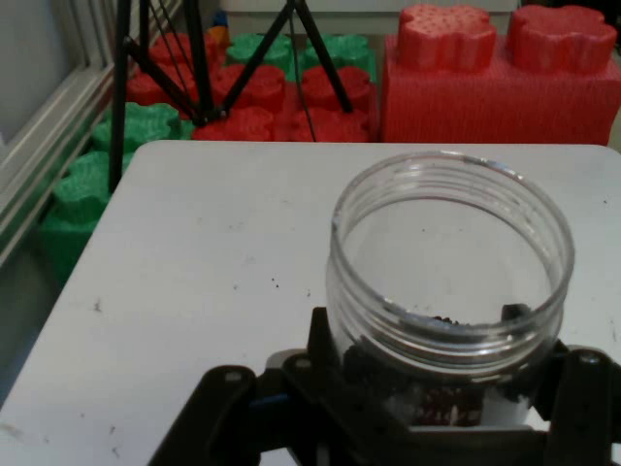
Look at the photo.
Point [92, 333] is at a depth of 0.51 m.
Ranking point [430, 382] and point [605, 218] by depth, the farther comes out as point [605, 218].
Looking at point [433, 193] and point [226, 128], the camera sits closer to point [433, 193].
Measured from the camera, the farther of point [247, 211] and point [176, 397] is point [247, 211].
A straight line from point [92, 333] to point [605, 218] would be 0.53 m long.
